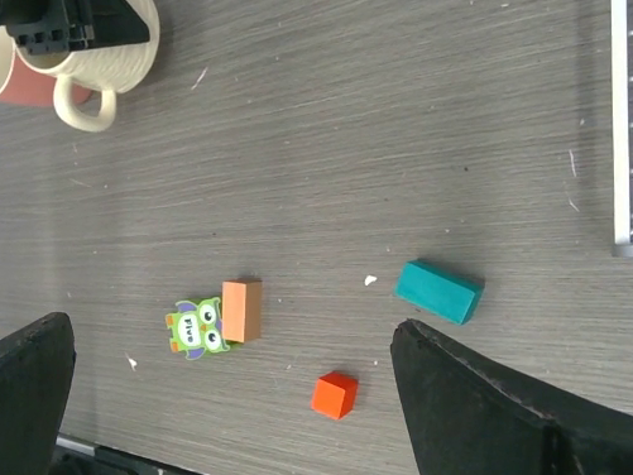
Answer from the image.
Question: If a tape measure were stretched from the teal block at 436,289 to the handle, which way would it unroll in the image, left or right?
Answer: Left.

Question: To correct an aim that landed on the handle when the teal block at 436,289 was the target, which way in the image should it move, left or right?
Answer: Right.

Question: If the items were listed from top to bottom as they appear in the image, would the handle come before the teal block at 436,289?
Answer: Yes.

Question: Going from the top of the image toward the bottom, which do you get to later: the teal block at 436,289 or the handle?
Answer: The teal block.

